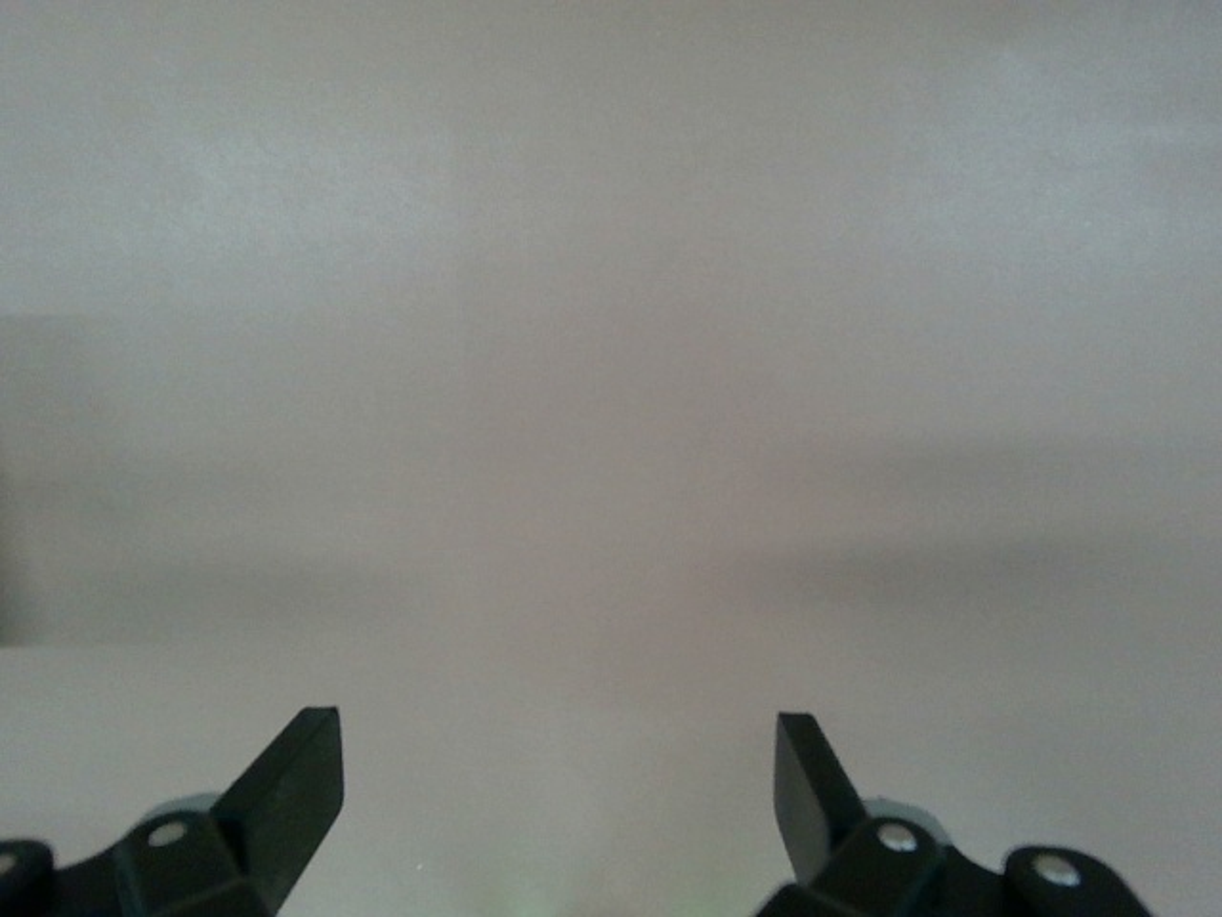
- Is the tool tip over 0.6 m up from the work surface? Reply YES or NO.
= NO
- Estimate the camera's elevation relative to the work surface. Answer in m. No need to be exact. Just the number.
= 0.52
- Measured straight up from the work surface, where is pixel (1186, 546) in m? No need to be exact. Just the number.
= 0.00
